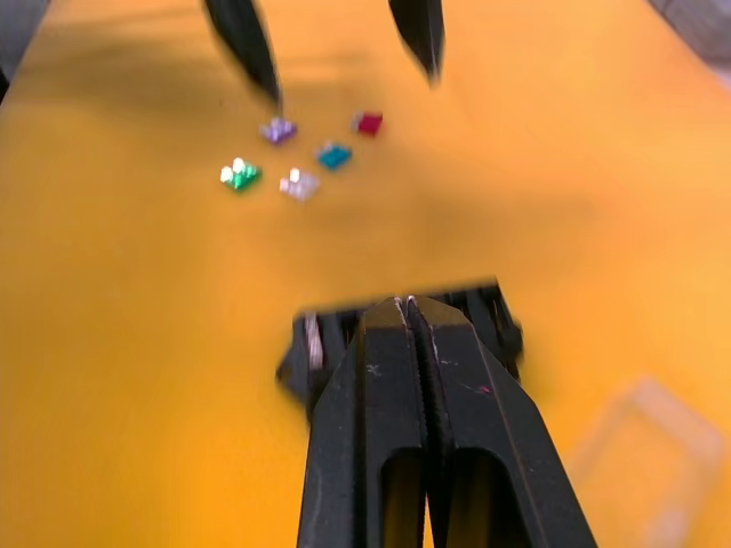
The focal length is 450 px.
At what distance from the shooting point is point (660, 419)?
18.7cm

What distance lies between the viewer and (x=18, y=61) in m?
0.295

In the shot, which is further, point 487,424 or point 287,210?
point 287,210

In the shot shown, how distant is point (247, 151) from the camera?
262 mm

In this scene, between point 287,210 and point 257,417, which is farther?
point 287,210

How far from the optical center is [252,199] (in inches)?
9.57

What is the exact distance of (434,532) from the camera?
0.067 meters

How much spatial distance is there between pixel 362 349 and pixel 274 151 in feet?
0.709

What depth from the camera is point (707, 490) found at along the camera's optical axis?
0.172 meters

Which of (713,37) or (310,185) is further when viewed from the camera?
(713,37)

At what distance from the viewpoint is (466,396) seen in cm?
6.3

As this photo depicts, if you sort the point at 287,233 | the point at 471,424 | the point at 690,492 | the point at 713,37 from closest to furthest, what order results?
the point at 471,424, the point at 690,492, the point at 287,233, the point at 713,37

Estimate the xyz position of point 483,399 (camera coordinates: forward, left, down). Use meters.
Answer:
(0.064, -0.017, 0.018)

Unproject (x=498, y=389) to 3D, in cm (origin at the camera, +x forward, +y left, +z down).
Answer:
(6.7, -2.0, 1.8)

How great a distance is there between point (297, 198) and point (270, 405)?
0.373 feet

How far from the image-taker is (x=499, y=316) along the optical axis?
0.588 feet

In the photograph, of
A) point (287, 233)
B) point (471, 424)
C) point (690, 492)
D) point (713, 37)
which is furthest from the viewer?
point (713, 37)

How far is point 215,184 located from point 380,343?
20.4cm

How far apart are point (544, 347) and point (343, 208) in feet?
0.400

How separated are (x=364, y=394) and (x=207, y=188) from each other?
0.211 m

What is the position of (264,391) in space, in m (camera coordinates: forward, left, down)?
(0.185, 0.041, 0.050)

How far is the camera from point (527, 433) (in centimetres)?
6.2

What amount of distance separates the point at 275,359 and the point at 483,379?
140mm
